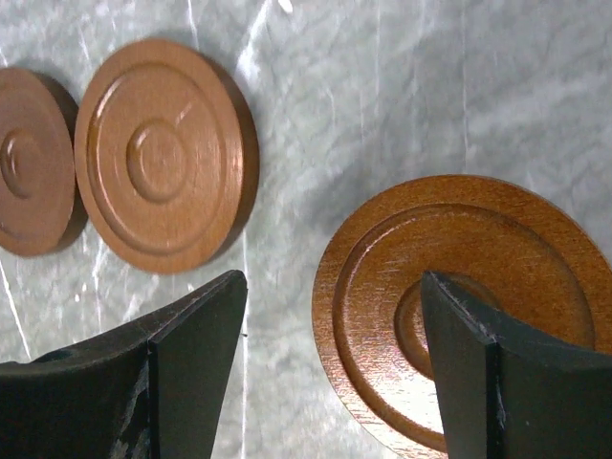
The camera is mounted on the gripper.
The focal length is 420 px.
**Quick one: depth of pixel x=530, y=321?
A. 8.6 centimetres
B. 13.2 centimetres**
B.

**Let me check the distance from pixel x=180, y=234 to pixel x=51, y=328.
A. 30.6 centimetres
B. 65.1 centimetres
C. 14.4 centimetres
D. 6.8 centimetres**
C.

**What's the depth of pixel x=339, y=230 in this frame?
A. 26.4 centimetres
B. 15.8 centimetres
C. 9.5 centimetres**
B.

